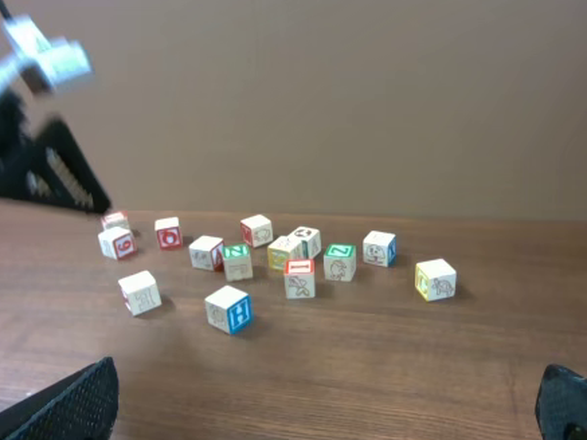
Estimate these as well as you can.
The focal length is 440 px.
The spot at (124, 89) has a depth from the camera of 0.647 m.
Depth-wise, the spot at (34, 327) exceeds the spot at (492, 346) by 0.087 m.
Looking through the camera, the spot at (171, 417) is about 0.327 m away.
From the look of it, the spot at (34, 156) is 0.307 m from the camera.
Comparing the spot at (167, 392) and the spot at (116, 133), the more distant object is the spot at (116, 133).
